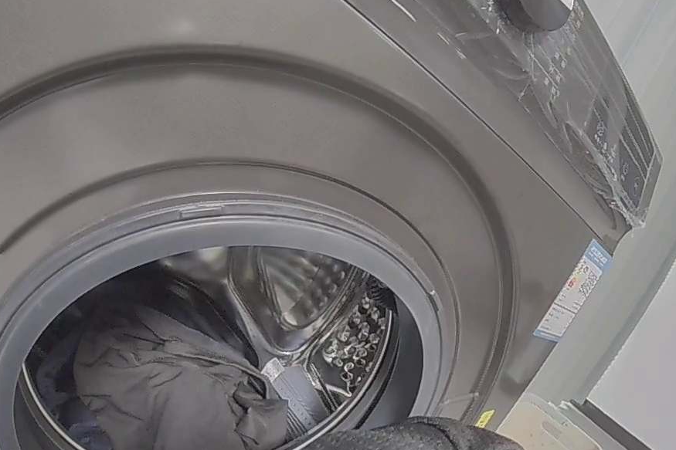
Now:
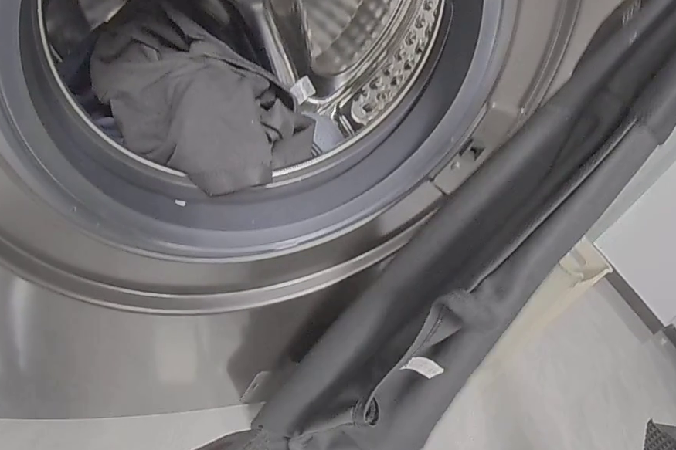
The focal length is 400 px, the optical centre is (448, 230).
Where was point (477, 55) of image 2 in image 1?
[424, 379]
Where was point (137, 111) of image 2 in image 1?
[122, 417]
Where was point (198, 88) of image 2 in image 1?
[176, 401]
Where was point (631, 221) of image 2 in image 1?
[620, 369]
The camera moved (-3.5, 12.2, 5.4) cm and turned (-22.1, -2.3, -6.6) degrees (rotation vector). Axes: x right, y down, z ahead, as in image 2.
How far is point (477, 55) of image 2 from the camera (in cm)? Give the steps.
In image 1: (424, 379)
Lens distortion: too large to triangulate
Depth ≈ 28.2 cm
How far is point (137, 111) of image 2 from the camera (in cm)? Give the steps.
In image 1: (122, 417)
Lens distortion: too large to triangulate
Depth ≈ 27.7 cm
